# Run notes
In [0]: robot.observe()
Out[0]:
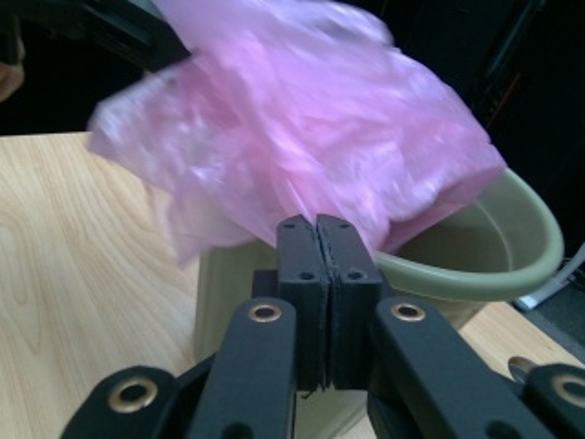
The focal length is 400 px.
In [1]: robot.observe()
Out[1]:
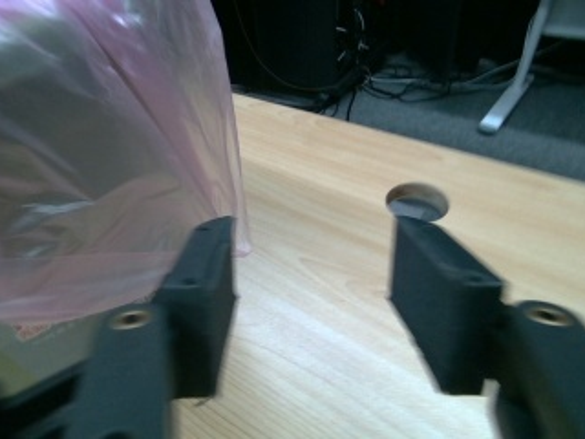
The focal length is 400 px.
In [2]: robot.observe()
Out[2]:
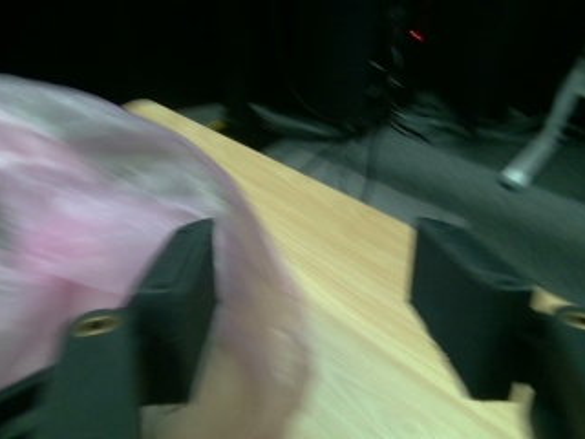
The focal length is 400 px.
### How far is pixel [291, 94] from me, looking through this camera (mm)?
1573mm

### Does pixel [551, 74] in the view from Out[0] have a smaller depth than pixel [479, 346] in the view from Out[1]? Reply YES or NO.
NO

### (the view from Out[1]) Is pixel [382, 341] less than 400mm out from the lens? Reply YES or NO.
YES

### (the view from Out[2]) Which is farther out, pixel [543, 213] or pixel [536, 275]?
Pixel [543, 213]

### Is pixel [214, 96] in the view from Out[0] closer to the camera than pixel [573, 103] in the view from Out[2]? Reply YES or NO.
YES

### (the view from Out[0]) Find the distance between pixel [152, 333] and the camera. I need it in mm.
317mm

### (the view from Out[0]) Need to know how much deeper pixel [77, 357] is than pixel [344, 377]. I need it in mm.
205mm

